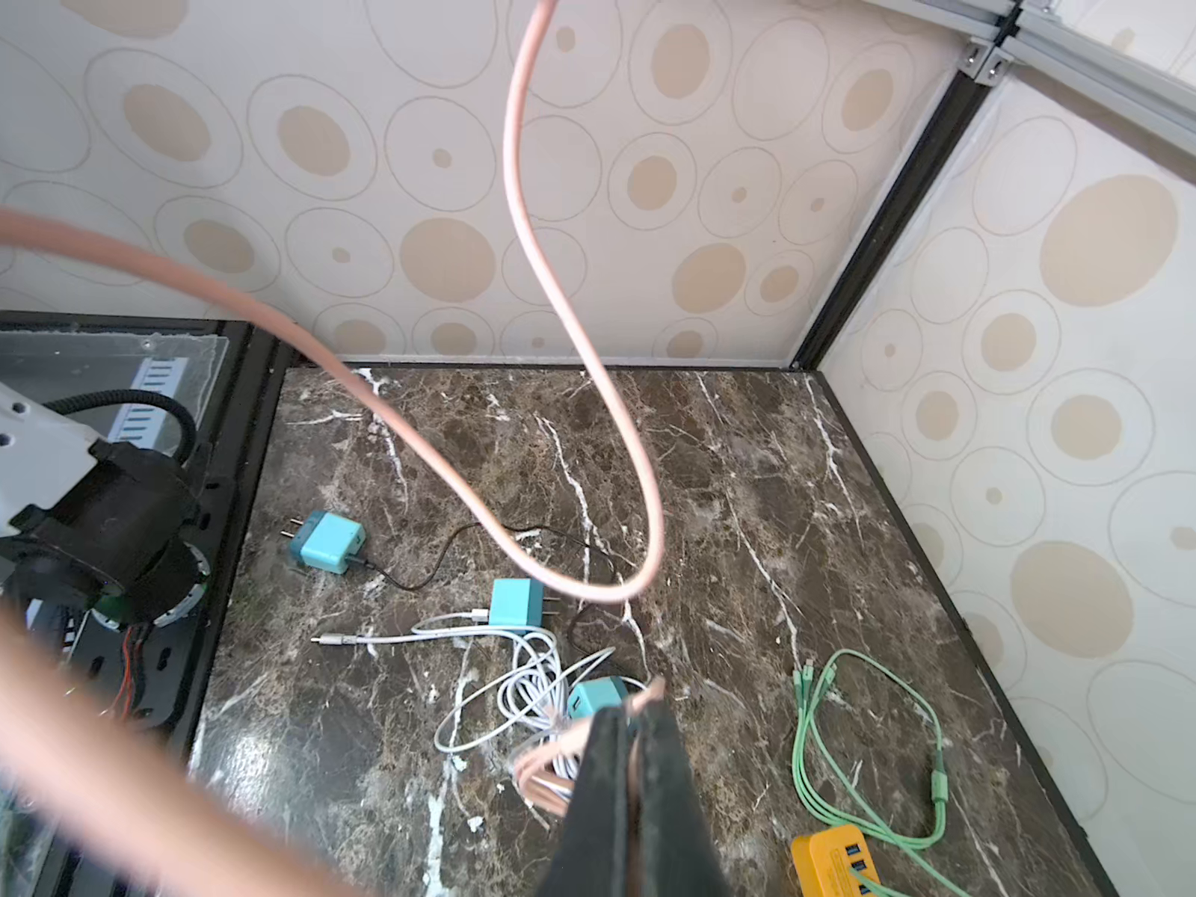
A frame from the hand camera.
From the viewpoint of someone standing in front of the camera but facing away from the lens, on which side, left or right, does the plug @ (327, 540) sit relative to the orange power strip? Left.
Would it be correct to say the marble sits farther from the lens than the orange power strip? Yes.
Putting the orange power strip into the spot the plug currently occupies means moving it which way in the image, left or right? Left.
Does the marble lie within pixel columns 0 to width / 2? No.
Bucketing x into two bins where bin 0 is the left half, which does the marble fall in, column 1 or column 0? Column 1.
